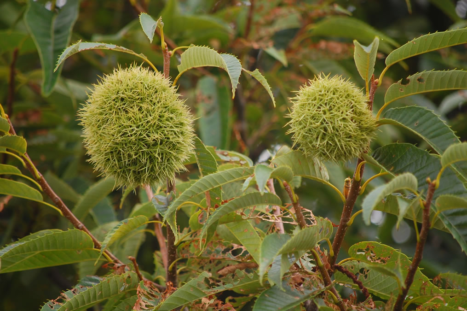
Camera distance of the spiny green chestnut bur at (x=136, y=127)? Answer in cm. 32.4 centimeters
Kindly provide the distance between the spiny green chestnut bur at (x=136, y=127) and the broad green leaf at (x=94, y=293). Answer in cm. 9.0 centimeters
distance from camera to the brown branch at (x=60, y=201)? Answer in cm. 36.4 centimeters
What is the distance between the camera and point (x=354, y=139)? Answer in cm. 31.5 centimeters
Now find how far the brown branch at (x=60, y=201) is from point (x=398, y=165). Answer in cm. 18.4 centimeters
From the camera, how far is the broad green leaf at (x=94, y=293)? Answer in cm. 33.7 centimeters
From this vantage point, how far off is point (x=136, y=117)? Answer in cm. 32.4 centimeters
